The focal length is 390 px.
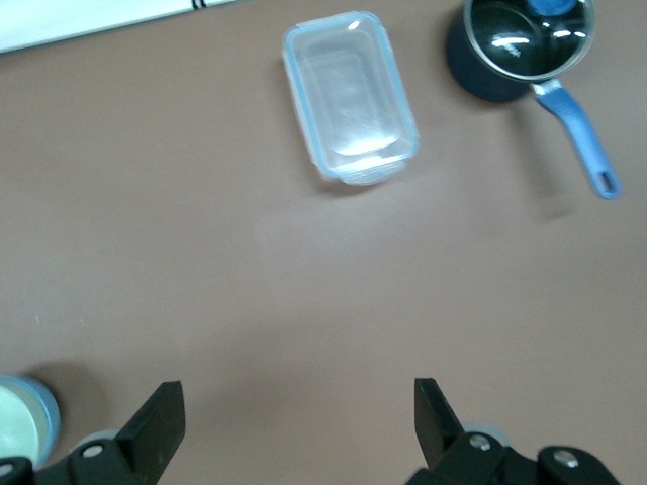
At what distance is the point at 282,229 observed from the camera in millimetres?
557

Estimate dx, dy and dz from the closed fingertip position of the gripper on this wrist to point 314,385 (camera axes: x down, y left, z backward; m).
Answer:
(0.139, 0.005, -0.385)

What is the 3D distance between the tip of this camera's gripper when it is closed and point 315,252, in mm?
398

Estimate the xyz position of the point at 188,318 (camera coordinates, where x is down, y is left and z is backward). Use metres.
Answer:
(0.104, 0.191, -0.543)

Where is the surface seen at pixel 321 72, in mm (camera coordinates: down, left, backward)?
(-240, 6, -544)

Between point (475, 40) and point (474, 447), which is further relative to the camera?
point (475, 40)

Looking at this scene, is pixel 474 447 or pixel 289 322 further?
pixel 289 322

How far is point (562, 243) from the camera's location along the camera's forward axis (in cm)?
58.1

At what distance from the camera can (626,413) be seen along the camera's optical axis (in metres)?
0.57

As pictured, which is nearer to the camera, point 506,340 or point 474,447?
point 474,447

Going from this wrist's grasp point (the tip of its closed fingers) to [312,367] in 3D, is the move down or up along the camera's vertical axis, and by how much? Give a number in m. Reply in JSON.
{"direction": "down", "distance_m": 0.114}

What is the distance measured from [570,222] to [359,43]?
40.8cm

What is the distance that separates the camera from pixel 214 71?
56.3 cm

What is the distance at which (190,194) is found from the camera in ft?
1.81

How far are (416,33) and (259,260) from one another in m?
0.41

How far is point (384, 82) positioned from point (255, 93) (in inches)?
7.30

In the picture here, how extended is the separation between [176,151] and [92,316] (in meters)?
0.26

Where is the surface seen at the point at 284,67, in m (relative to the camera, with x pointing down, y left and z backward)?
(-0.260, 0.061, -0.572)

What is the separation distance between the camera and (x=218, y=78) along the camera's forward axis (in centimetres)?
56.3

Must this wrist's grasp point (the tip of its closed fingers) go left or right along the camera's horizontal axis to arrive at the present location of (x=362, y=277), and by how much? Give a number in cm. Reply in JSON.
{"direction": "right", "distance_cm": 6.3}

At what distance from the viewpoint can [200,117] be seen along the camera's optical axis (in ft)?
1.83

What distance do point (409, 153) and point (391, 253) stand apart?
14.3cm

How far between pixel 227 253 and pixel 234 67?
0.27 m

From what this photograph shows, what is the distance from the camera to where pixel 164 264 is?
1.788 ft

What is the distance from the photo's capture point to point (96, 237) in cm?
54.1
